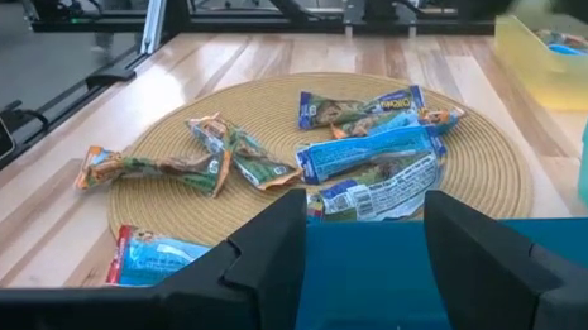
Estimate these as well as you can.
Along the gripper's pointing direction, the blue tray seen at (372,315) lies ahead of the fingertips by 8.8 cm.
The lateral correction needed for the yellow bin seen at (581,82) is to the right.
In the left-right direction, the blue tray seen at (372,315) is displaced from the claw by 1.5 cm to the right.
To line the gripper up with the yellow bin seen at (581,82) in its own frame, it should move 26.8 cm to the right and 5.0 cm down.
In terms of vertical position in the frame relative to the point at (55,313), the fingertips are further up.
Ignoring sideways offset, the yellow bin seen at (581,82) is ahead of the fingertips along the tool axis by 34.4 cm.
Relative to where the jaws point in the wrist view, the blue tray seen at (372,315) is 12.5 cm down.
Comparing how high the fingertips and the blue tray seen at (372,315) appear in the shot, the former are higher.
